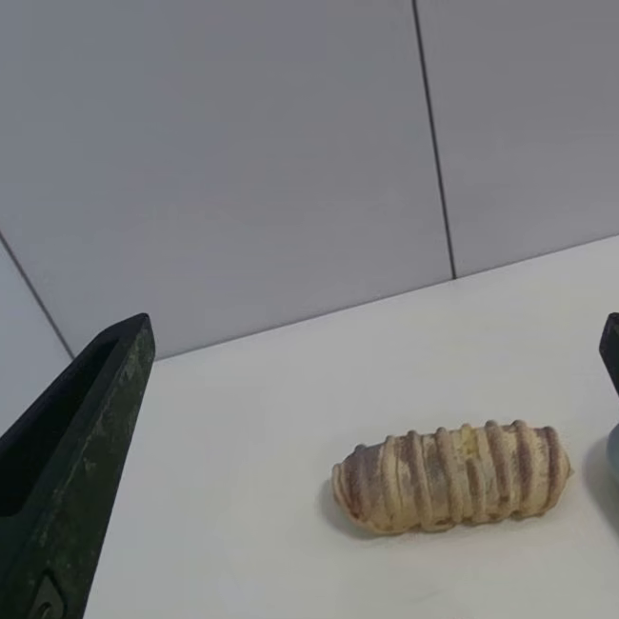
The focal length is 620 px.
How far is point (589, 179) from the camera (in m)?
0.592
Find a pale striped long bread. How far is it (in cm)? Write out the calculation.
Pixel: (468, 474)
Endpoints: (334, 493), (569, 461)
Size in pixels = √((569 - 334)² + (493 - 461)²) = 237 px
Physical size ≈ 14.8 cm
Depth = focal length × physical size / size in pixels = 620 × 14.8 / 237 = 38.7 cm
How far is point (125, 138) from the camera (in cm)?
52.2
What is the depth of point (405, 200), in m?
0.585
